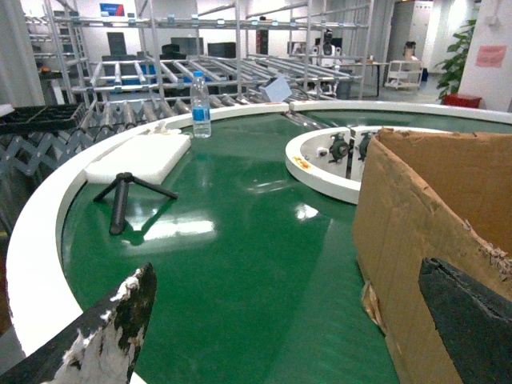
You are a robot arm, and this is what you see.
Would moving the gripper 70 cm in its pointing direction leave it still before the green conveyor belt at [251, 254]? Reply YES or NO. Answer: NO.
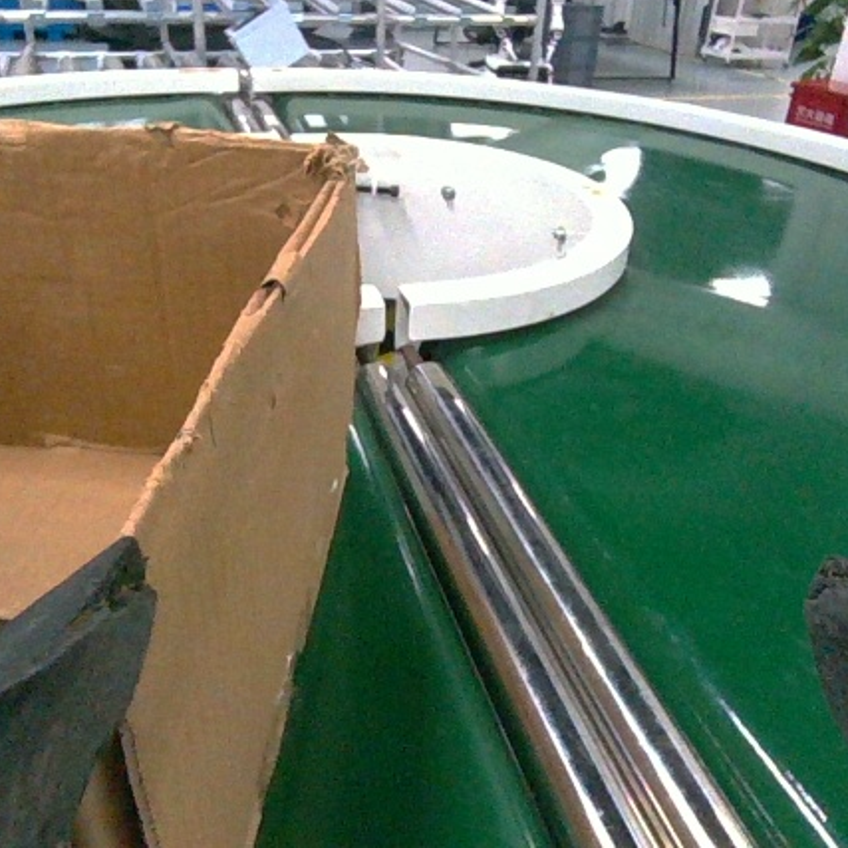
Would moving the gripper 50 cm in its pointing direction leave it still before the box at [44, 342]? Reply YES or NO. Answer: NO.
